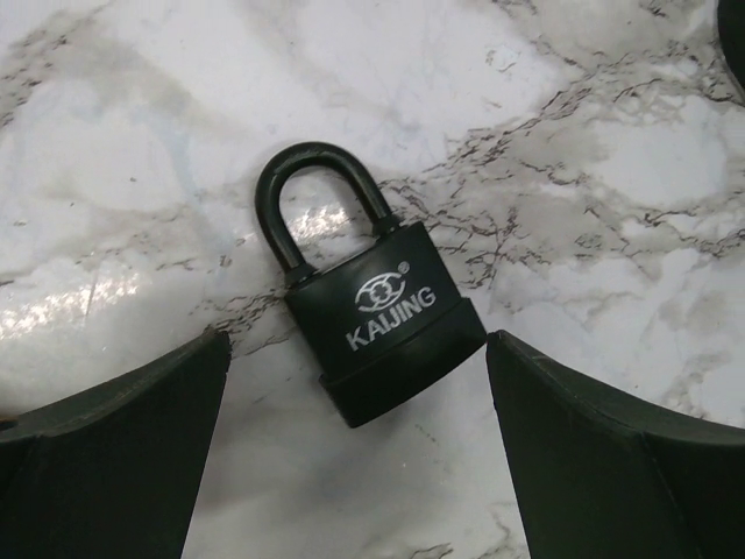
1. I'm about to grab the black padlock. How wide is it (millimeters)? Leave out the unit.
52
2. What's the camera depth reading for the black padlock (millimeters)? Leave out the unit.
143
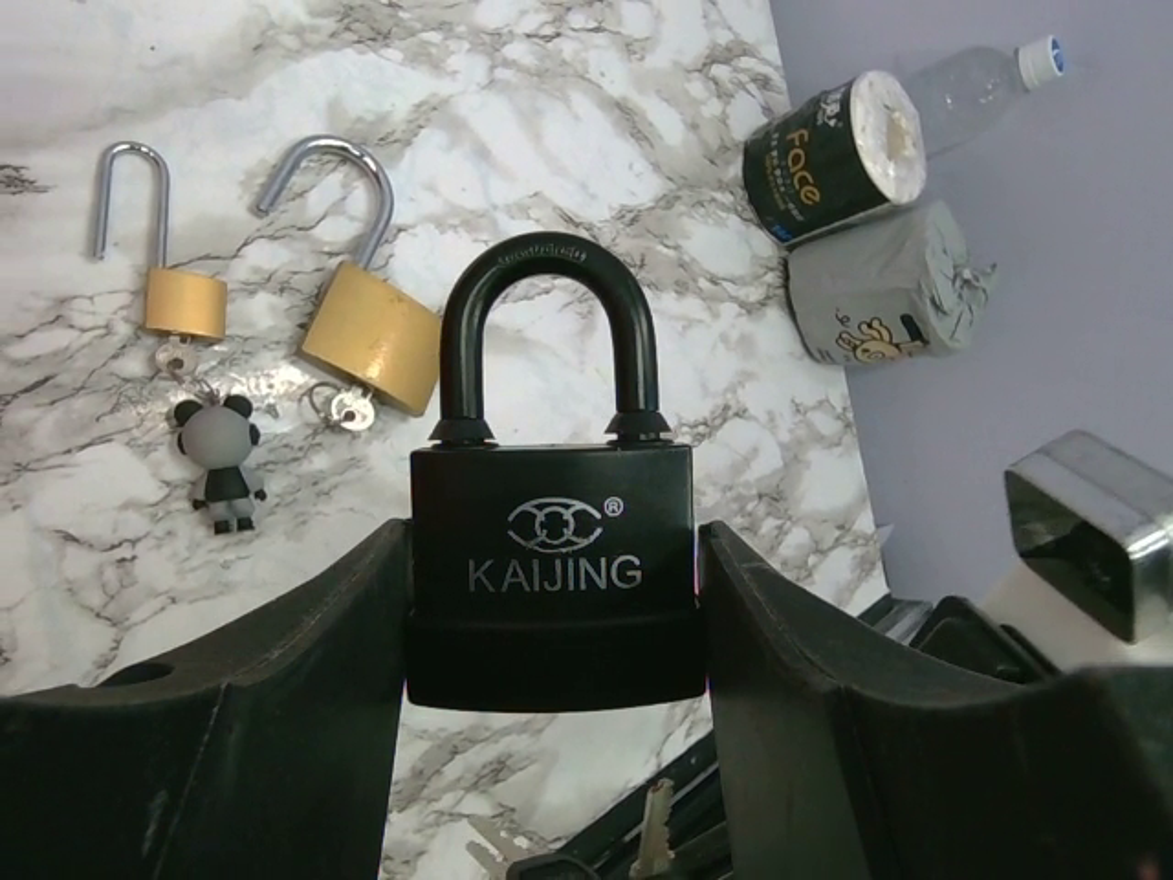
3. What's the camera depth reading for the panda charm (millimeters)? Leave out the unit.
289
